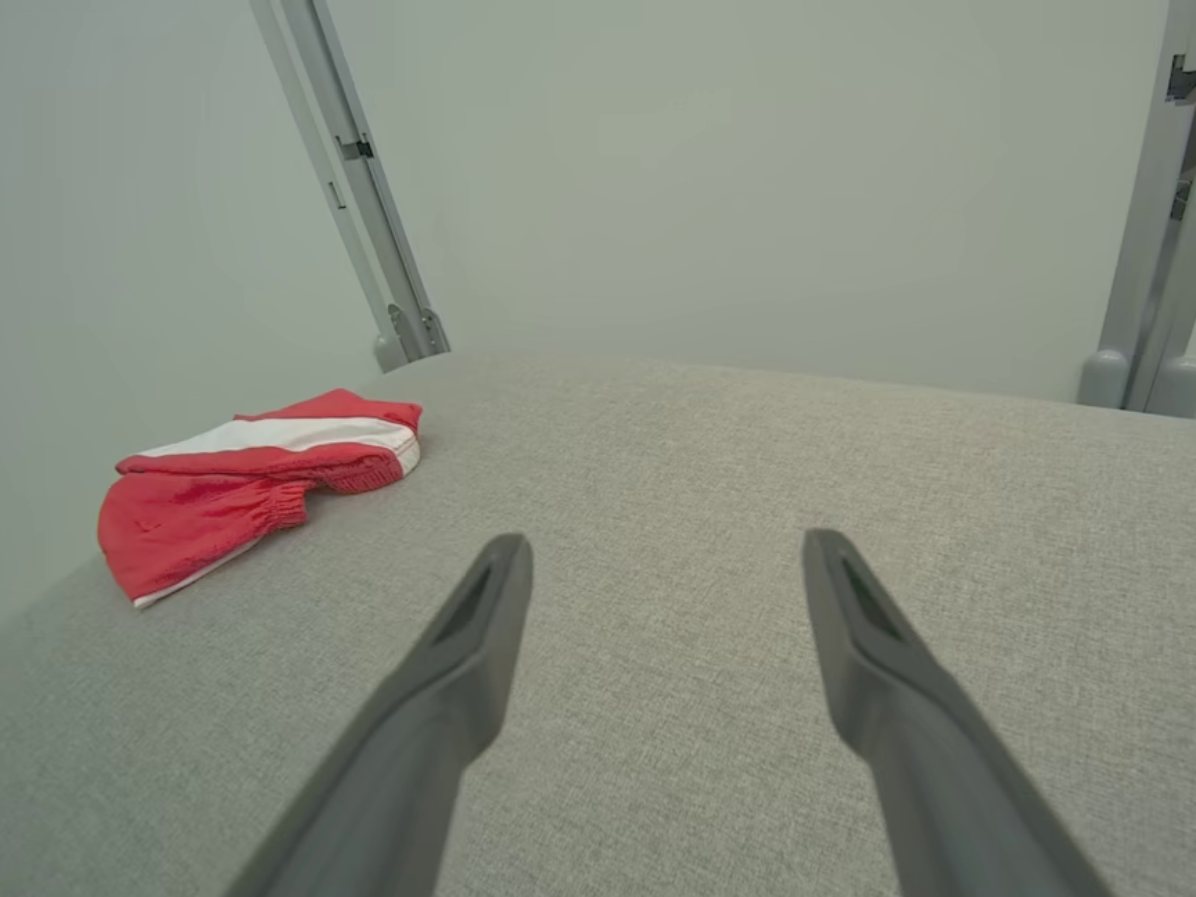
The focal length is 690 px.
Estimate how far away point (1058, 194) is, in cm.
64.3
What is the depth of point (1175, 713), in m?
0.229
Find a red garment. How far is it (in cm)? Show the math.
Position in the image: (208, 490)
Edges: (103, 549), (395, 402)
Apparent span = √((395 - 103)² + (549 - 402)²) = 327 px
Actual span ≈ 19.9 cm
Depth = focal length · actual span / apparent span = 690 · 19.9 / 327 = 42.0 cm
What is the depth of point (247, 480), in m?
0.437
